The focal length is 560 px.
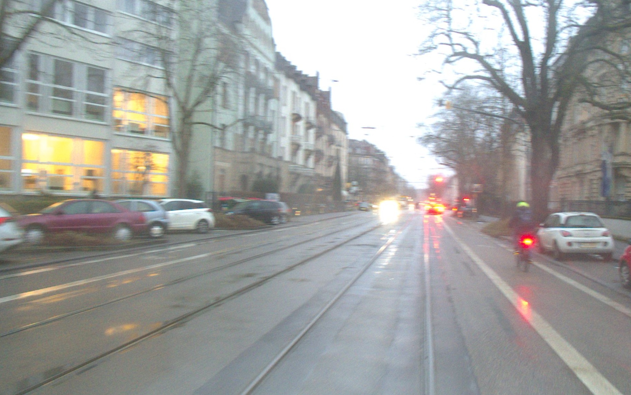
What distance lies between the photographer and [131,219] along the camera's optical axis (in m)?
18.7

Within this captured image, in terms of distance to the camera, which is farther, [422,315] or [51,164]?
[51,164]

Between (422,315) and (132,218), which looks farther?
(132,218)

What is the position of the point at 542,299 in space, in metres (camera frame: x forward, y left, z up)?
(9.41, -3.84, -1.64)

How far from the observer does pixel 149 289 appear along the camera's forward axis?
9.08m

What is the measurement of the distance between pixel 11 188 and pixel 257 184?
69.9 ft

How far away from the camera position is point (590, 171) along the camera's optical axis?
5125cm

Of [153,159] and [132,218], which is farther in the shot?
[153,159]

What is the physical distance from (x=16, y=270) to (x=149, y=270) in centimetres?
265

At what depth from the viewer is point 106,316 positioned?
7.08m

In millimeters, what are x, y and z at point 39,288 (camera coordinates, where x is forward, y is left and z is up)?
(9156, 4475, -1401)

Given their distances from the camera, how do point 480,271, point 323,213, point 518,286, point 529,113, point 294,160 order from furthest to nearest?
point 294,160
point 323,213
point 529,113
point 480,271
point 518,286

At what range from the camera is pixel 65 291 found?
28.7 feet

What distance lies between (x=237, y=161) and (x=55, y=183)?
2236cm

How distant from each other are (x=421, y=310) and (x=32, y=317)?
5105 mm

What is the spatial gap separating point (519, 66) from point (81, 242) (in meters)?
18.0

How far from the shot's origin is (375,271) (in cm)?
1239

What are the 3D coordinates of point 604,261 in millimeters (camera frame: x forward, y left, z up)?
(16914, -8809, -1866)

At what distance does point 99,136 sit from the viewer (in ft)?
99.4

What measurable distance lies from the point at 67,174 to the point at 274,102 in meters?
33.0

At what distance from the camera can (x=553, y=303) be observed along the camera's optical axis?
892 centimetres

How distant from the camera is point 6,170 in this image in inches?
982

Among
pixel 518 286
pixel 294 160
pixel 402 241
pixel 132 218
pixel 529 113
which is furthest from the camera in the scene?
pixel 294 160
